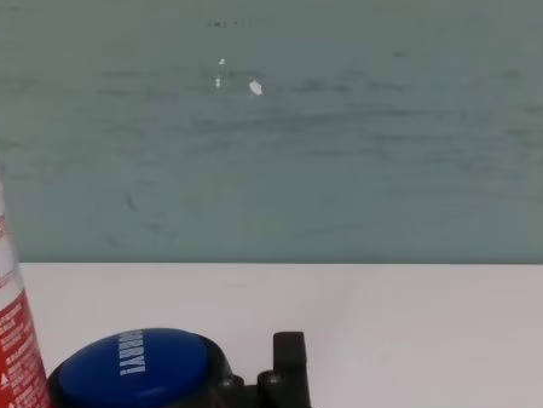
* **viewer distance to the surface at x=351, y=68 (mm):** 468
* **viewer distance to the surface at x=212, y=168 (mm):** 514
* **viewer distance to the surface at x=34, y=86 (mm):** 532
